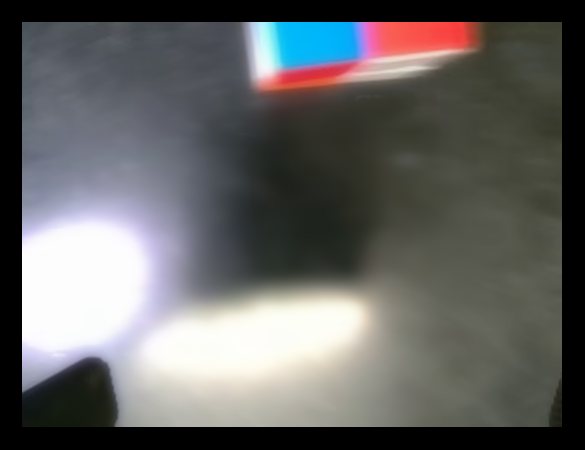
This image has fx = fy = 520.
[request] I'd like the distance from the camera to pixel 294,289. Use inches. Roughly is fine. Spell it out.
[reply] seven inches
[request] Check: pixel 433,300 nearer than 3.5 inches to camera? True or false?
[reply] false
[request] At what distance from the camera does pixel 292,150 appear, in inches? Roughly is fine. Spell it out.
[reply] seven inches
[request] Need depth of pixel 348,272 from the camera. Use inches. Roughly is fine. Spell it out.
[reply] seven inches
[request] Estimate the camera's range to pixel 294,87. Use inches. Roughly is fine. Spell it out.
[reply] seven inches
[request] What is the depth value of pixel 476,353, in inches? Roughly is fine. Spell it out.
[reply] seven inches
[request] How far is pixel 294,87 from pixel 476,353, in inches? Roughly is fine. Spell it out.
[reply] four inches
